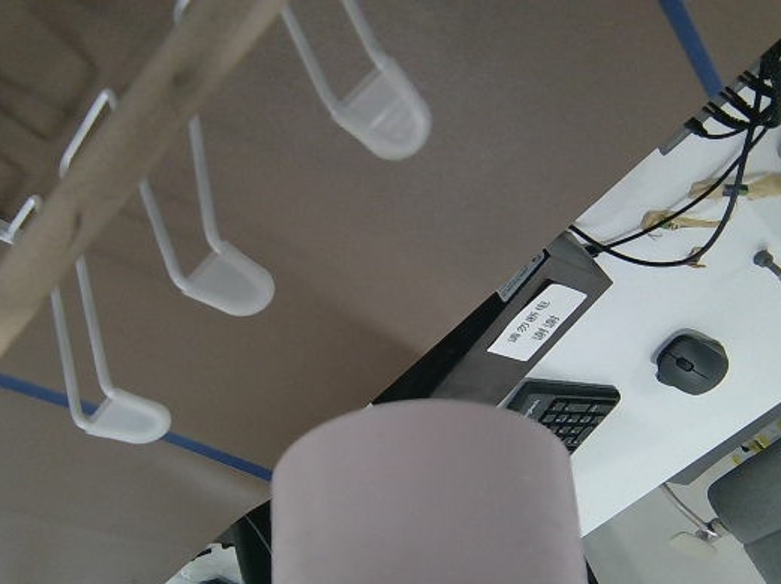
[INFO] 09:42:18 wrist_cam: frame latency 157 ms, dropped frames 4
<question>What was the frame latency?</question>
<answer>The frame latency was 157 ms.</answer>
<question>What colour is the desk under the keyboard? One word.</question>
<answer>White.</answer>
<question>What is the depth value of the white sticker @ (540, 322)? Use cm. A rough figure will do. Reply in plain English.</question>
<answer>The white sticker @ (540, 322) lies at roughly 57 centimeters from the camera.</answer>
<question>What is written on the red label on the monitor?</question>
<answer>The label is white, with Chinese characters.</answer>
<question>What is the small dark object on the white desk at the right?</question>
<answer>It is a computer mouse.</answer>
